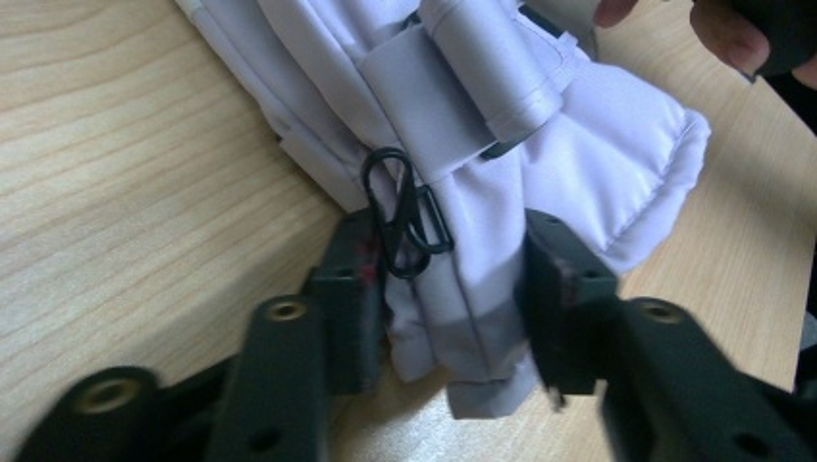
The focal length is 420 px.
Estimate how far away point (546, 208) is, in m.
0.105
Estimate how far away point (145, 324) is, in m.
0.089
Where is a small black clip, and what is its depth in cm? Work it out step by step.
Pixel: (401, 230)
Edge pixels: (379, 151), (425, 267)
Size in pixels = sqrt((425 - 379)^2 + (267 - 151)^2) = 125 px
Physical size: about 2.6 cm
Depth = focal length * physical size / size in pixels = 420 * 2.6 / 125 = 8.7 cm
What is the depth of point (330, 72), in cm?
9.1
